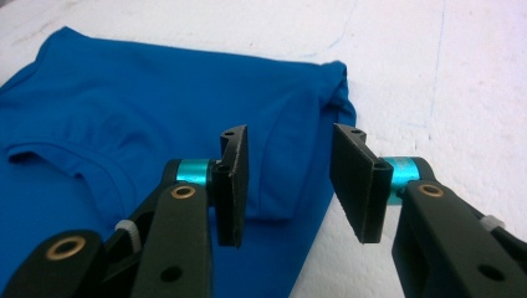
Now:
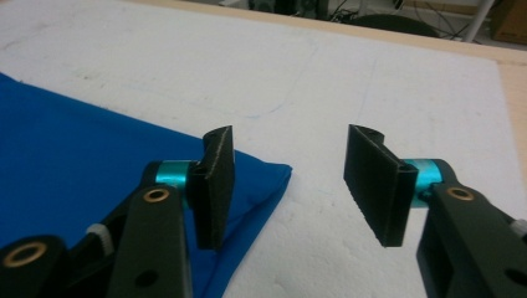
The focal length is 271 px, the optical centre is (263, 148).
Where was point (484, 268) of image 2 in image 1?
on the gripper
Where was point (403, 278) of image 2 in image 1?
out of view
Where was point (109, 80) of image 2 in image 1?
[145, 42]
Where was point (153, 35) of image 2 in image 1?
out of view
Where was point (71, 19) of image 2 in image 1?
out of view
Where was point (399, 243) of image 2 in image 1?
on the gripper
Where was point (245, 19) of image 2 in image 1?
out of view
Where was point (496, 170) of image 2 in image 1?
out of view
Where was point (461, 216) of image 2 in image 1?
on the gripper
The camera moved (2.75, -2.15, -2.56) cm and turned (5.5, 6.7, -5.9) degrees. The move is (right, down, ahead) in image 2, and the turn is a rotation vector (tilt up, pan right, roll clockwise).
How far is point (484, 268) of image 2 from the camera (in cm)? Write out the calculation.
Same point in image 1: it moves with the camera, so can't triangulate
Depth ≈ 4.9 cm
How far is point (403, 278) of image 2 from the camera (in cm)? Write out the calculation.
Same point in image 1: out of view, so can't triangulate
Depth ≈ 15.2 cm
